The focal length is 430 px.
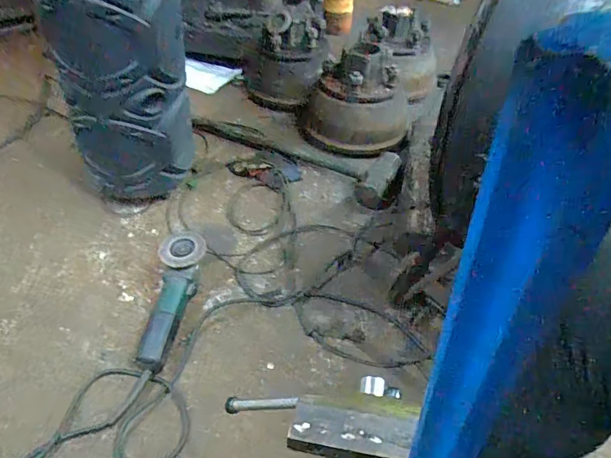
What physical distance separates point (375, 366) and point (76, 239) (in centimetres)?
76.5

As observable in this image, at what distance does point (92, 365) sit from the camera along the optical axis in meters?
0.819

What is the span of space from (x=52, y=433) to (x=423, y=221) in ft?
2.691

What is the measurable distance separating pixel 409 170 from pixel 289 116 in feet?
1.613

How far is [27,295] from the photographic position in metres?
0.929

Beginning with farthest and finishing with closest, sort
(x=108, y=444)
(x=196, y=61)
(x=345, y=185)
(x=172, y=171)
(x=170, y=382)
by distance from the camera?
(x=196, y=61)
(x=345, y=185)
(x=172, y=171)
(x=170, y=382)
(x=108, y=444)

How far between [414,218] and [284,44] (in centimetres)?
72.1

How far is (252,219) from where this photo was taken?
109.9 centimetres

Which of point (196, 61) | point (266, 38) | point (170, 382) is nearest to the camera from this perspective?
point (170, 382)

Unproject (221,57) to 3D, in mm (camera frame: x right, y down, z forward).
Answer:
(-301, -612, 1531)

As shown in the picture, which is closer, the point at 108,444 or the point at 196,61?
the point at 108,444

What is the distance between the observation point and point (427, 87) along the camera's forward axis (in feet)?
5.048

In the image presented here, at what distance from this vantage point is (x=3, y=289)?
36.75 inches

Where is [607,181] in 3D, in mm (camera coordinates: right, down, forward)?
(445, -70, 631)

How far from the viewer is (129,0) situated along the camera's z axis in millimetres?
762

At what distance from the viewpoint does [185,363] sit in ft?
2.705

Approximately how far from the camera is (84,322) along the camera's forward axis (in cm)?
88.6

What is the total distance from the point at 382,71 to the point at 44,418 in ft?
3.578

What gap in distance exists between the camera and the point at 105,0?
753 mm

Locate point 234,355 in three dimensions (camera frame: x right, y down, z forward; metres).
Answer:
(-0.139, 0.247, 0.837)

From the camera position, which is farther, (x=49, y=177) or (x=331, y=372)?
(x=49, y=177)

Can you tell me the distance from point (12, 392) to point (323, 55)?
1238mm

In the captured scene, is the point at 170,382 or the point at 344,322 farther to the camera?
the point at 344,322
